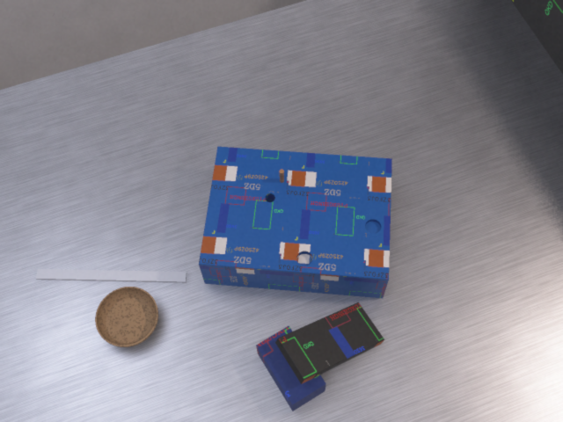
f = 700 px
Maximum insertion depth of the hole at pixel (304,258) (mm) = 7
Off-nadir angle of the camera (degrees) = 27
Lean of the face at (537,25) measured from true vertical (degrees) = 0
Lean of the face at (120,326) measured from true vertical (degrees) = 90
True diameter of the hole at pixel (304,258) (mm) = 15
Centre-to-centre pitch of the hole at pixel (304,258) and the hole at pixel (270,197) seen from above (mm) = 74
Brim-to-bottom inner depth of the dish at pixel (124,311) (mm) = 13
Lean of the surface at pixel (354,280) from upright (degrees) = 1
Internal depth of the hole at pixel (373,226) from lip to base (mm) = 5
